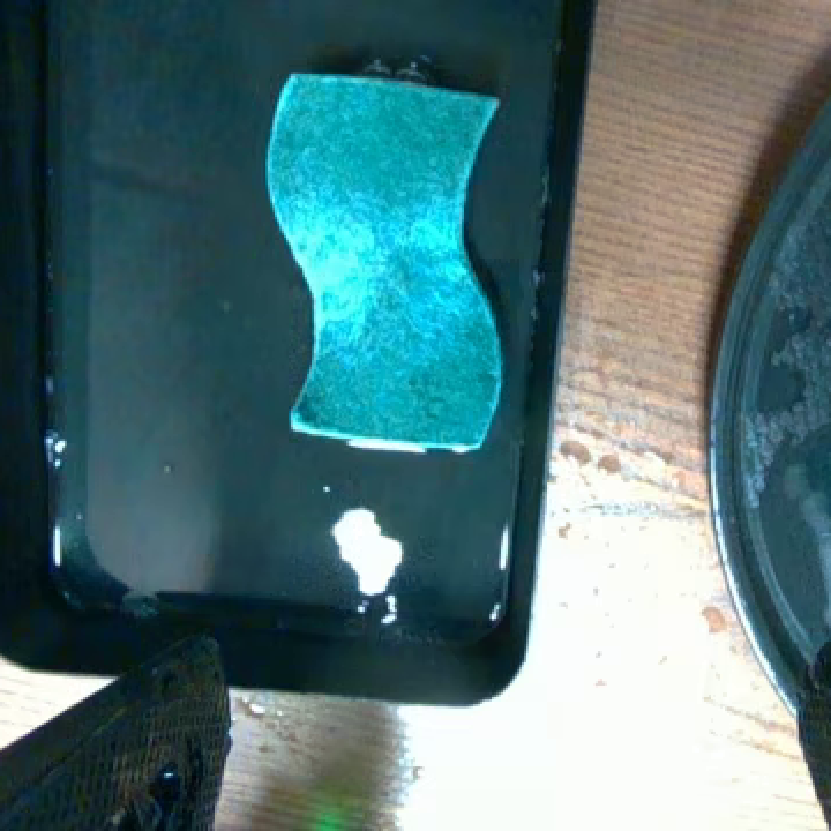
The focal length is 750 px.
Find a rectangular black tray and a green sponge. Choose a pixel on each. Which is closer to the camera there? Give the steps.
Rectangular black tray: at (158, 506), depth ≈ 27.9 cm
Green sponge: at (375, 141), depth ≈ 22.9 cm
Compare the depths: 22.9 < 27.9
Closer: green sponge
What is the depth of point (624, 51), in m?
0.26
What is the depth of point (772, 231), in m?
0.26
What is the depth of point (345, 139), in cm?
22.9
